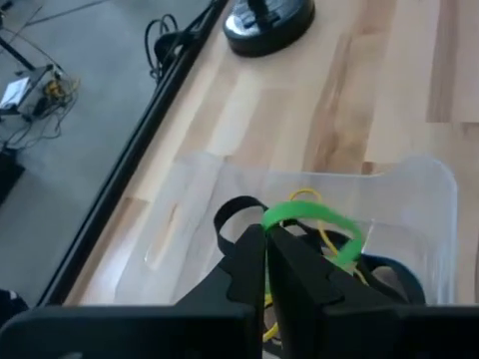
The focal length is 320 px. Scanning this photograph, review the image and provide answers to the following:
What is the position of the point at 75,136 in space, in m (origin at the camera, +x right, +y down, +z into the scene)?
(-1.183, -0.312, 2.308)

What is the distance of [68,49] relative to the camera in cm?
326.0

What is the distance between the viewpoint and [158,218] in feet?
1.164

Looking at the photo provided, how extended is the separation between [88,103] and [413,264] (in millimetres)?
2680

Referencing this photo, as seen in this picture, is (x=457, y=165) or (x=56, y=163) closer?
(x=457, y=165)

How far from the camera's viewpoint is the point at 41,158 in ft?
7.709

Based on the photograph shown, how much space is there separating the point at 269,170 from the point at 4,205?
8.292 ft

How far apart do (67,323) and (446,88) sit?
34.3 centimetres

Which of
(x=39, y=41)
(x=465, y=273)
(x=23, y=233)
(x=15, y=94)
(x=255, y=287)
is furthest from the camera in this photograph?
(x=39, y=41)

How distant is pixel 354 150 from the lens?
297 mm

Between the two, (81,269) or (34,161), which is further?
(34,161)

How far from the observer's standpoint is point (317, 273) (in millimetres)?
71

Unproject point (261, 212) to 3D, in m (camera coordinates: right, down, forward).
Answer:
(0.021, 0.030, 0.303)

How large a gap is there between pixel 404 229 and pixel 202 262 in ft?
0.572

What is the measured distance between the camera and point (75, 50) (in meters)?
3.158

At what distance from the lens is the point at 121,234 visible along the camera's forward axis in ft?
1.198

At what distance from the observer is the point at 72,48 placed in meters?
3.226
